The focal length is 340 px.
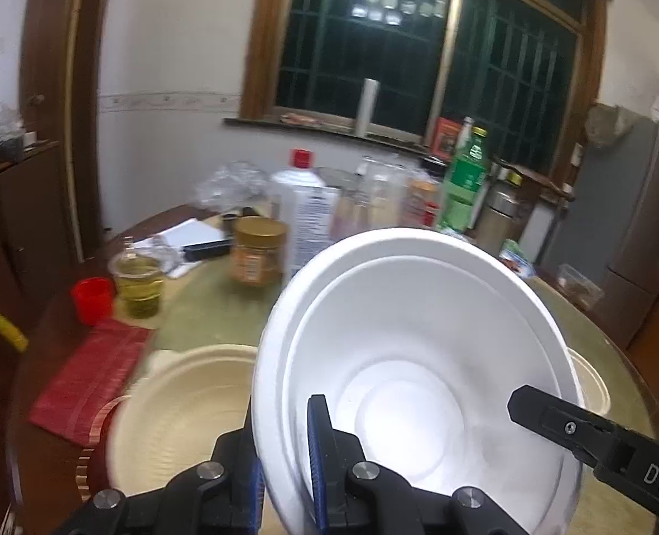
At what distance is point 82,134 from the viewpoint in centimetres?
120.2

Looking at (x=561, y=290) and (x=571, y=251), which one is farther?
(x=571, y=251)

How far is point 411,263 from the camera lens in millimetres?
146

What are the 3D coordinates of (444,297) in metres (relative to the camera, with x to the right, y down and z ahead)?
(0.054, 0.013, 0.155)

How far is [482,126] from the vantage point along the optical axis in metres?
1.726

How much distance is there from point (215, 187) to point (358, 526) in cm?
73.1

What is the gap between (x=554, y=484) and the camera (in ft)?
0.350

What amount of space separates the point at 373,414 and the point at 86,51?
5.697ft

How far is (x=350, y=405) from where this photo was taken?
0.140 m

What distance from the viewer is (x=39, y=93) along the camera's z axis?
34.54 inches

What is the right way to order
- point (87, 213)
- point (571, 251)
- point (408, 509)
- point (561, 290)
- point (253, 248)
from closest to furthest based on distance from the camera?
point (408, 509) < point (253, 248) < point (561, 290) < point (87, 213) < point (571, 251)

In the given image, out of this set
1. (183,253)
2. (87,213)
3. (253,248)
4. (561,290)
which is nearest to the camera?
(253,248)

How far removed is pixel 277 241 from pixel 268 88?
1398 mm

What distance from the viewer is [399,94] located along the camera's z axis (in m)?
1.643

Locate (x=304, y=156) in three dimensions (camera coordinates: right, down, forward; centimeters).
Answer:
(-3.1, -15.7, 46.7)

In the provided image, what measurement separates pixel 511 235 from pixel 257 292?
4.706ft

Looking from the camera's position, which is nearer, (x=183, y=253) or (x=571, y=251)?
(x=183, y=253)

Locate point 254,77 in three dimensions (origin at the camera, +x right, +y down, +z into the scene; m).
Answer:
(-0.317, -0.898, 1.404)

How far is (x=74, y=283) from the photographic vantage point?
42.7cm

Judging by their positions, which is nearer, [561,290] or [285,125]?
[561,290]

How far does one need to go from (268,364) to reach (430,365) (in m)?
0.099

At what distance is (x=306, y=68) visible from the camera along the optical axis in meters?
1.564

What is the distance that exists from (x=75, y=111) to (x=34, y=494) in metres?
1.610
